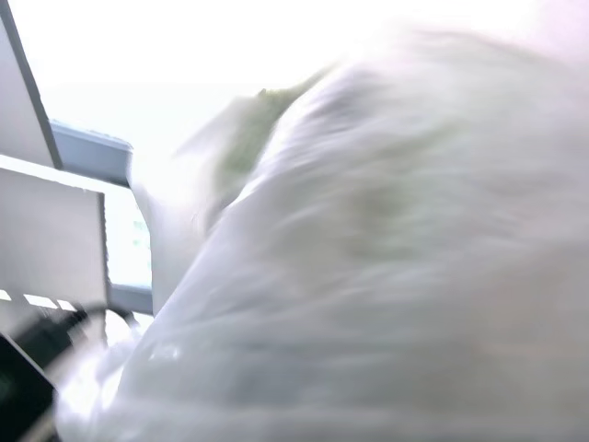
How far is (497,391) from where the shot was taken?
6.5 cm

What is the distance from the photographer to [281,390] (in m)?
0.070

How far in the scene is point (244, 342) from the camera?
2.86 inches

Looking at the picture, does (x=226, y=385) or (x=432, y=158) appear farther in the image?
(x=432, y=158)

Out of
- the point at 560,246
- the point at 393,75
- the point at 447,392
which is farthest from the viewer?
the point at 393,75

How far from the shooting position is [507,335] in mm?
73

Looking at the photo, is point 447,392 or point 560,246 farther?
point 560,246

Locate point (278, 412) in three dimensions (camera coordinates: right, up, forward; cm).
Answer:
(-0.2, -3.6, 6.8)

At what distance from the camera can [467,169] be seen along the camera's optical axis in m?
0.098

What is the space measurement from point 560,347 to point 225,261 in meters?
0.073

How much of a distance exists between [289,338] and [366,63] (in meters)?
0.102

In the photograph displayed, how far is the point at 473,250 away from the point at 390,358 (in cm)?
3.0

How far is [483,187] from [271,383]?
0.070 meters

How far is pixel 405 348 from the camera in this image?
0.068m

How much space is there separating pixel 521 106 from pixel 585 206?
0.036 meters

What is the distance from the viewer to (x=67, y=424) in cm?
8.4

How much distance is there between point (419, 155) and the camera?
0.106m

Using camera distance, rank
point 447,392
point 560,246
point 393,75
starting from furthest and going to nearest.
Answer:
point 393,75 > point 560,246 > point 447,392

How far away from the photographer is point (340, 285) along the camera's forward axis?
7.4cm

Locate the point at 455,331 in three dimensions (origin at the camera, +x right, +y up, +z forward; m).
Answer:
(0.032, -0.021, 0.069)

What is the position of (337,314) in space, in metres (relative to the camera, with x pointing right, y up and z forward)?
(0.010, -0.018, 0.072)

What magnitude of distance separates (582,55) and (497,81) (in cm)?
7.4

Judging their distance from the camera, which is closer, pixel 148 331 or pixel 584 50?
pixel 148 331
